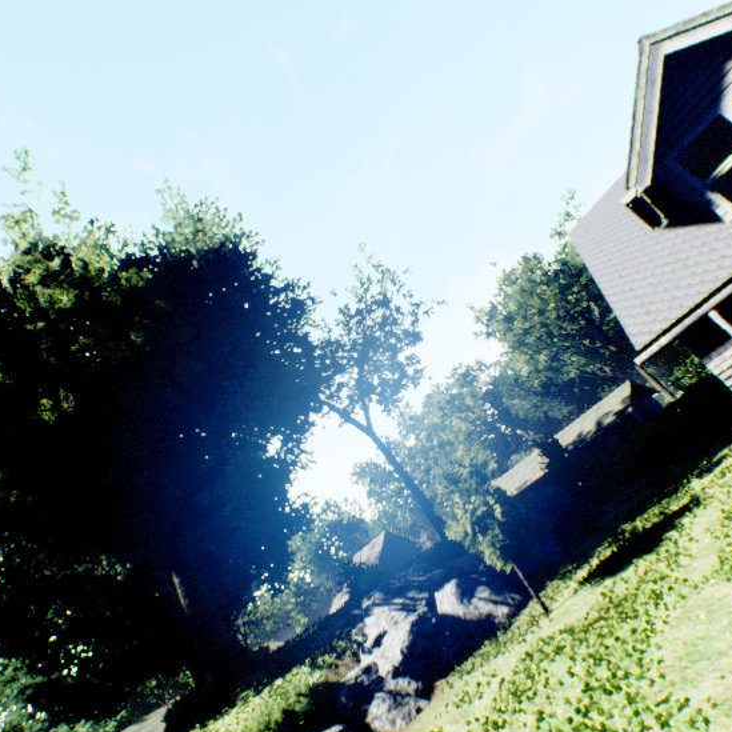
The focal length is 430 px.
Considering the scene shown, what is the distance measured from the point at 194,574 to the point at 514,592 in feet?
66.3

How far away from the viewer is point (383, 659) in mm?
12022

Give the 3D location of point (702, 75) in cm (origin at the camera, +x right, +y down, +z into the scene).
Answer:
(516, -445, 645)

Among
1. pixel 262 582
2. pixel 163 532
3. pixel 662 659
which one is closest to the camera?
pixel 662 659

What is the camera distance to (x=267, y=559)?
4324 cm

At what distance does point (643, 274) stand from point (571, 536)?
16.0 metres

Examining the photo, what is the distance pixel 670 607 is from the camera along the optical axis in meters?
6.70

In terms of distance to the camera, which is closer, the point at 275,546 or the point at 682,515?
the point at 682,515

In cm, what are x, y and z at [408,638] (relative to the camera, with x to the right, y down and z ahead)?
(126, 802, 1219)

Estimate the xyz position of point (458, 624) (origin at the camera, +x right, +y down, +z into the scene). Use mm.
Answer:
(2860, 8034, 12779)

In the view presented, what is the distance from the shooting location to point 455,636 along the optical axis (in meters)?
12.2

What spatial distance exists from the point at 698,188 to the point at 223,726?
18033 mm

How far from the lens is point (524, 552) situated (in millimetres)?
11451

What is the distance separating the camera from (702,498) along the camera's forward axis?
11199mm

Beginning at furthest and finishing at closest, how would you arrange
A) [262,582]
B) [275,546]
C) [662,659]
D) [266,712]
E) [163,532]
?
[262,582], [275,546], [163,532], [266,712], [662,659]

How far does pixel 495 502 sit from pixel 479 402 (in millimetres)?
55181

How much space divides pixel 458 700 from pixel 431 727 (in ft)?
2.71

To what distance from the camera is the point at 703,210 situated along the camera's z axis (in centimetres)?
716

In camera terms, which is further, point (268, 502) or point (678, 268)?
point (268, 502)

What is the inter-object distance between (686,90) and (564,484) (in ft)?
89.1

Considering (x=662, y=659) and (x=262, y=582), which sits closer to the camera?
(x=662, y=659)

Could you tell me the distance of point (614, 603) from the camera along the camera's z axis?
849 cm

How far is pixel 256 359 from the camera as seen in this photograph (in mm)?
28833
